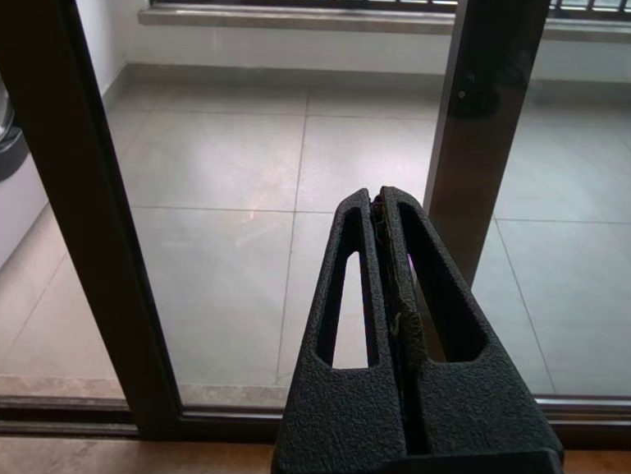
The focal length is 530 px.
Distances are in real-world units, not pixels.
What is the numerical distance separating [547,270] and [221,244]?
18.68 inches

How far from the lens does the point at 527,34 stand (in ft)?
1.732

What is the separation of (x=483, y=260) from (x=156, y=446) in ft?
2.307

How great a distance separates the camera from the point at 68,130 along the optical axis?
59.6 cm

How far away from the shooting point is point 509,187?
668 millimetres

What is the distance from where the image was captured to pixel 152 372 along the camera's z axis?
0.899 m

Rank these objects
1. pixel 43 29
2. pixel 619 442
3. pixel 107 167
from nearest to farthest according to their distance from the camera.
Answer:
pixel 43 29
pixel 107 167
pixel 619 442

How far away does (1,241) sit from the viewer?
1.346 m

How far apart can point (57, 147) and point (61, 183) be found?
5.2cm

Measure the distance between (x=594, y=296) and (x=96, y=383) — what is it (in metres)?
0.980

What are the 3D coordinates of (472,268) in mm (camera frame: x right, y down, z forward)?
(224, 44, 766)

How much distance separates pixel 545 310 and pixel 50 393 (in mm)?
983

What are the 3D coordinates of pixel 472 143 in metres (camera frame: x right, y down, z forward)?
(0.181, -0.110, 0.616)

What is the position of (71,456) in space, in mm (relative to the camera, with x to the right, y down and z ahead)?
(-449, 401, 994)

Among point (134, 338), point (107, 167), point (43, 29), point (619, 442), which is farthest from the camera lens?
point (619, 442)

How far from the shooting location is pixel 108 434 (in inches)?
40.74

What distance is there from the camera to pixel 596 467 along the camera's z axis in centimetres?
104.9

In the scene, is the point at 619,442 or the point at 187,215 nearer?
the point at 187,215

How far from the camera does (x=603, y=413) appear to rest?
101.2cm

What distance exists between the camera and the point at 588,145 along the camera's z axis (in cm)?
61.9

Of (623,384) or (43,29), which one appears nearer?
(43,29)

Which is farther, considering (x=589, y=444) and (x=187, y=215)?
(x=589, y=444)

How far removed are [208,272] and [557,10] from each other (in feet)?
1.869
